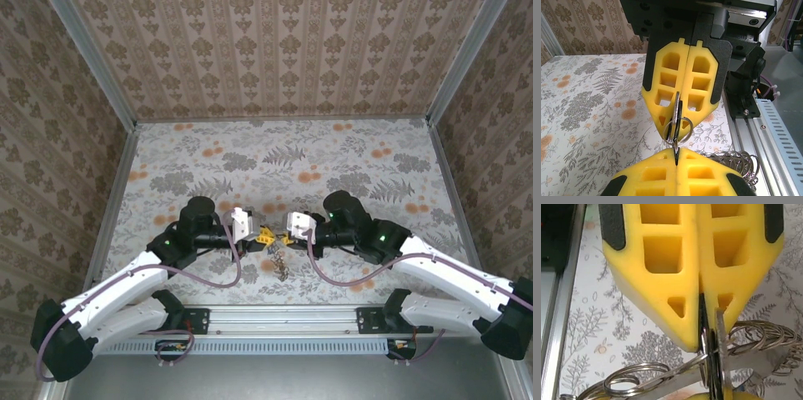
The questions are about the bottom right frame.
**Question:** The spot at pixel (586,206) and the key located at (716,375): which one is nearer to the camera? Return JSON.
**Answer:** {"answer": "key located at (716,375)"}

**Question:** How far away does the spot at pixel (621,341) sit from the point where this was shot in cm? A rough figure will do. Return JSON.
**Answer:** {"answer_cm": 34}

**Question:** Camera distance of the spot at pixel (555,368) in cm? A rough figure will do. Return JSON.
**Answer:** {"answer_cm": 32}

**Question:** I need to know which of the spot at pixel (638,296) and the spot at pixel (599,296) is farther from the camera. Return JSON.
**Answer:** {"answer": "spot at pixel (599,296)"}

